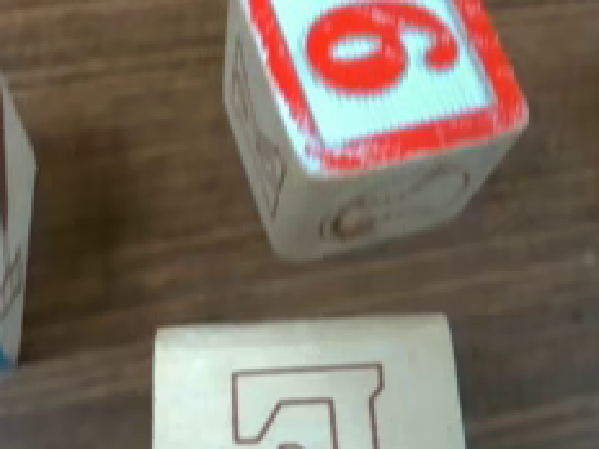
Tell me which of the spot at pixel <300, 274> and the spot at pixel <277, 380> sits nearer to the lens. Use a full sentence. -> Of the spot at pixel <300, 274> and the spot at pixel <277, 380>, nearest the camera position is the spot at pixel <277, 380>.
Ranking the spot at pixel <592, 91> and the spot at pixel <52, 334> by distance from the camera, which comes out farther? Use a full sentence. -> Given the spot at pixel <592, 91> and the spot at pixel <52, 334>, the farther one from the lens is the spot at pixel <592, 91>.
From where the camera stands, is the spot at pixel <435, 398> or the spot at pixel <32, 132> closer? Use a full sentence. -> Of the spot at pixel <435, 398> and the spot at pixel <32, 132>, nearest the camera position is the spot at pixel <435, 398>.
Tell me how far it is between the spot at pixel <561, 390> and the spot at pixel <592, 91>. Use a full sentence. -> The spot at pixel <561, 390> and the spot at pixel <592, 91> are 5.1 cm apart.
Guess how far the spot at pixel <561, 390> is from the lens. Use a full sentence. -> Relative to the camera, the spot at pixel <561, 390> sits at a depth of 11.9 cm.
